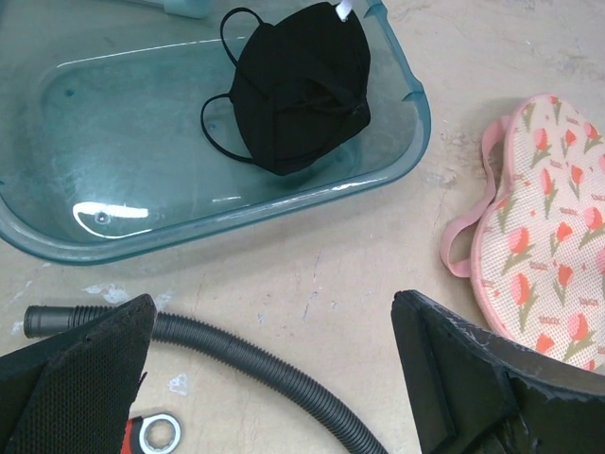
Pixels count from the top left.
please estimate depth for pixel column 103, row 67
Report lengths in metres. Pixel column 103, row 67 sits about 0.393 metres away.
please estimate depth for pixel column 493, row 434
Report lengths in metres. Pixel column 493, row 434 sits about 0.077 metres away.
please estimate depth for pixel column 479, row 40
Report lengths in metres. Pixel column 479, row 40 sits about 0.536 metres away.
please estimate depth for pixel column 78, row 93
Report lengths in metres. Pixel column 78, row 93 sits about 0.380 metres away.
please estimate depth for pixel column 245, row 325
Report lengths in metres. Pixel column 245, row 325 sits about 0.357 metres away.
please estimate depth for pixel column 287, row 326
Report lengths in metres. Pixel column 287, row 326 sits about 0.366 metres away.
